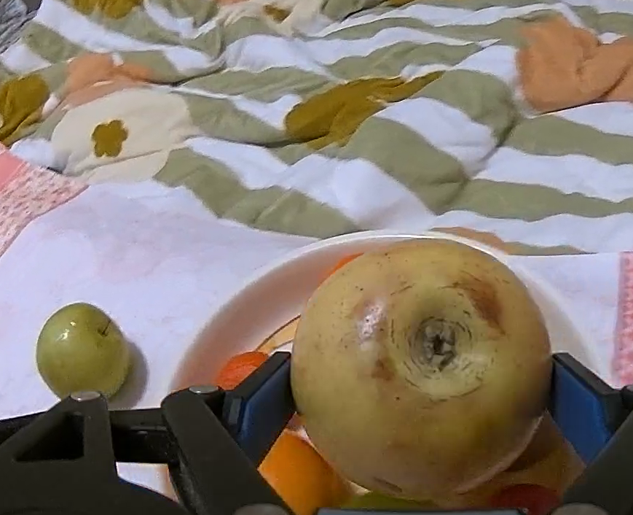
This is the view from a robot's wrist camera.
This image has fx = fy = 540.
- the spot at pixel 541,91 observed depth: 64.7 centimetres.
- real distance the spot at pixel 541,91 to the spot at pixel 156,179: 54.2 centimetres.
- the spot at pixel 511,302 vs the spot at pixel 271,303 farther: The spot at pixel 271,303.
